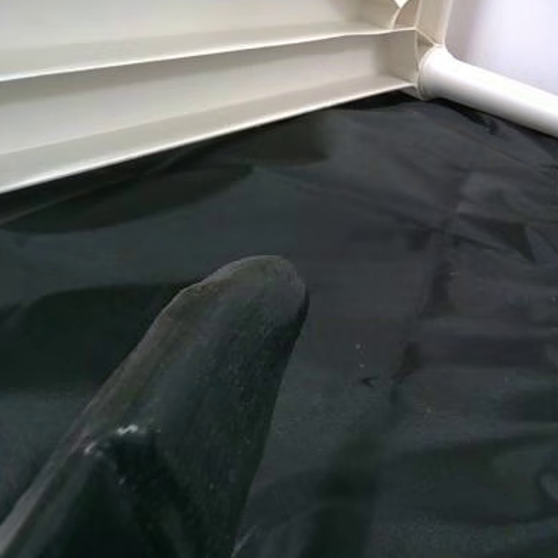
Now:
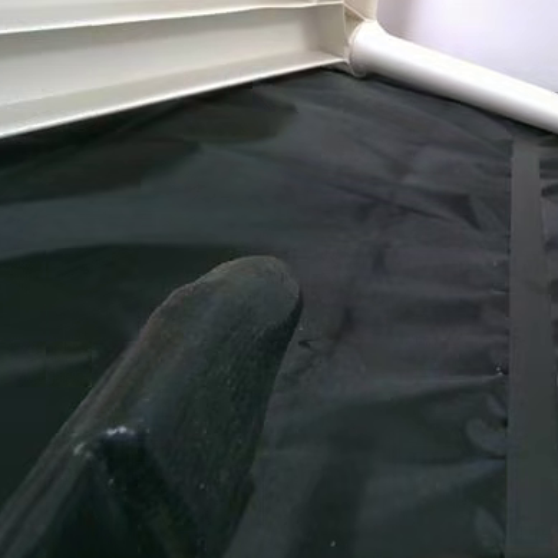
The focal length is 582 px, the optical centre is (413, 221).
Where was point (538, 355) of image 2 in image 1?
out of view
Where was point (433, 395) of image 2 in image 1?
[502, 443]
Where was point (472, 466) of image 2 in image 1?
[547, 524]
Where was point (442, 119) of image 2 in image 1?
[490, 143]
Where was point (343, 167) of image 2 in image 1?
[395, 194]
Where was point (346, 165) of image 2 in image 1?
[397, 192]
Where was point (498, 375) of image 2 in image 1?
out of view
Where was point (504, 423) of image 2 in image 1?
out of view
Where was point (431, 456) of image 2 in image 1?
[503, 511]
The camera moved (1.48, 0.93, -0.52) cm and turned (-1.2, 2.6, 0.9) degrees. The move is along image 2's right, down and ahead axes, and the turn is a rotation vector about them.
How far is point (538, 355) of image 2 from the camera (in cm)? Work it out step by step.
Same point in image 1: out of view, so can't triangulate
Depth ≈ 22.6 cm
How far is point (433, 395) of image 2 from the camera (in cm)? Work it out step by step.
Same point in image 1: (502, 443)
Lens distortion: small
Without the rotation = (502, 443) rotated by (1.2, -2.6, -0.9) degrees = (478, 427)
Parallax in x = 478 - 433 = 45 px
Pixels from centre = 478 - 413 = 65 px
Depth = (focal length * move right - pixels from centre * move ahead) / parallax = (582 * 1.48 - 65 * (-0.52)) / 45 = (861.36 - (-33.8)) / 45 = 895.16 / 45 = 19.9 cm
